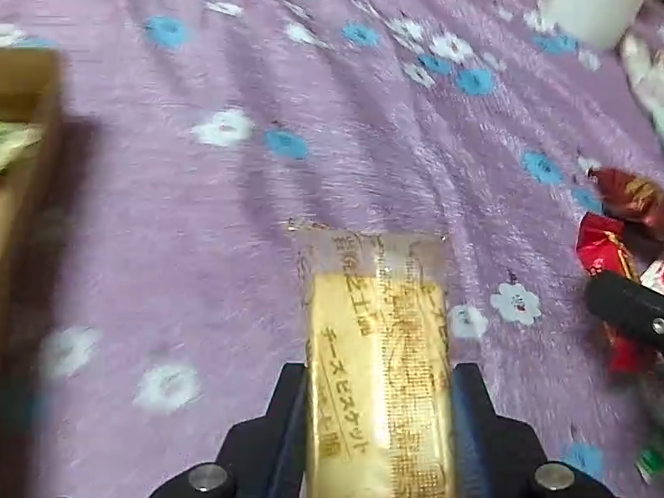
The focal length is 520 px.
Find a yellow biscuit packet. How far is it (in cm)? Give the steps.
Location: (377, 355)
Opposite edges: (309, 384), (448, 381)
Span in the image = √((448 − 309)² + (384 − 381)²) = 139 px
Physical span ≈ 3.2 cm
Depth = focal length × physical span / span in the image = 520 × 3.2 / 139 = 12.0 cm
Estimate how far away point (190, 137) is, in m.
0.221
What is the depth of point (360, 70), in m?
0.282
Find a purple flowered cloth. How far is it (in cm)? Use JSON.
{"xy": [261, 67], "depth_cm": 26.1}
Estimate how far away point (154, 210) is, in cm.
19.5
